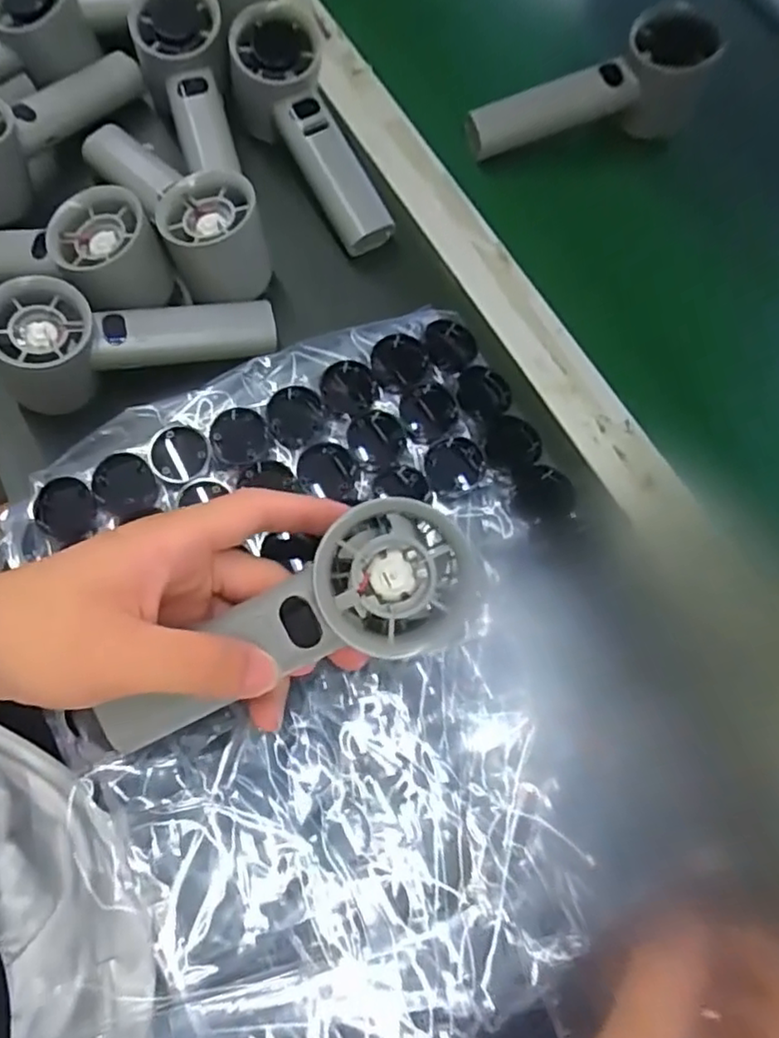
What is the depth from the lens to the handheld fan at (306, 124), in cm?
41.6
